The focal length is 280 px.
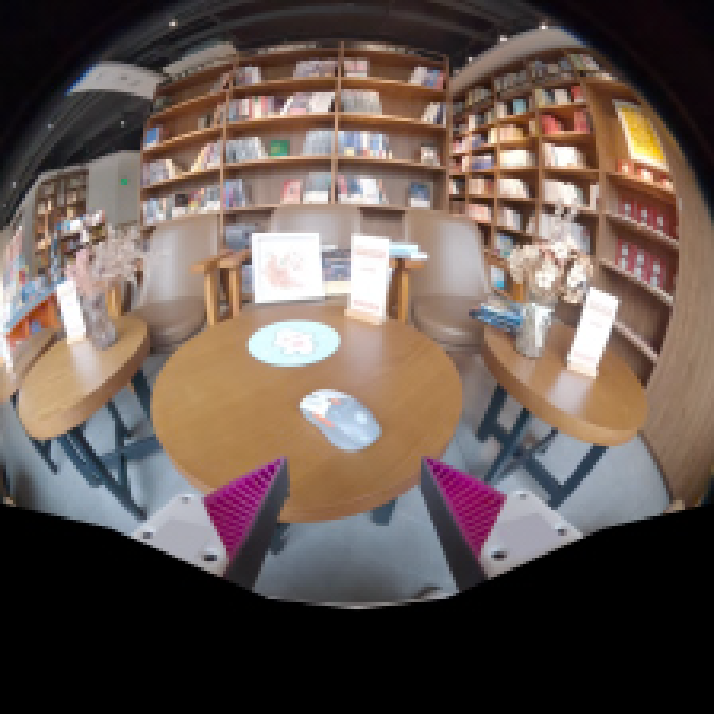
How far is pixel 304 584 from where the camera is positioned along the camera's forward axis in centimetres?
51.4

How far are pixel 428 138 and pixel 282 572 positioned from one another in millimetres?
2857

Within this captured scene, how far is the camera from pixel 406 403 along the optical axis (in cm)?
44.1

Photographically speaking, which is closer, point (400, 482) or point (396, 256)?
point (400, 482)

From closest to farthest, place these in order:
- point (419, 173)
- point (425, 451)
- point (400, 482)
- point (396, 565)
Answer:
point (400, 482), point (425, 451), point (396, 565), point (419, 173)

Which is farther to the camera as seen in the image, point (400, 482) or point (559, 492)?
point (559, 492)

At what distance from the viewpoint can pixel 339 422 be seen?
35.4 cm

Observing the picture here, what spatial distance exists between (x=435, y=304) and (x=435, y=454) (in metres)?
0.912

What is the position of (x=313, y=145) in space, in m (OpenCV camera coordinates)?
(-0.320, -1.551, 1.594)

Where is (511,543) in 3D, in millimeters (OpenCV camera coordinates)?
(51, 62, 65)

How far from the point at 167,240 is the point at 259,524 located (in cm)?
150.0

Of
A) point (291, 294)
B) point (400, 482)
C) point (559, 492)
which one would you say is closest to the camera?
point (400, 482)

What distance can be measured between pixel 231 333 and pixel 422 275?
3.137 ft

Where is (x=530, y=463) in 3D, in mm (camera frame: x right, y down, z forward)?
(622, 387, 803)

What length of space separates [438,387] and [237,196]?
6.780ft

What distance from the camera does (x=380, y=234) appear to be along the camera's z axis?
7.384 ft

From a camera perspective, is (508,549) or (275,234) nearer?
(508,549)

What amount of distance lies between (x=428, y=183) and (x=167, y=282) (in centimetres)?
212.3

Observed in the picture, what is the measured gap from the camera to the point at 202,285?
1164 millimetres

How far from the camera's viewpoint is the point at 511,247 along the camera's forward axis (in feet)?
8.934

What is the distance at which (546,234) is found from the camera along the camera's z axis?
1902 millimetres

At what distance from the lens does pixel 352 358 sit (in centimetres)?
54.8

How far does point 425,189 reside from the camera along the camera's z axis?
192.7 cm
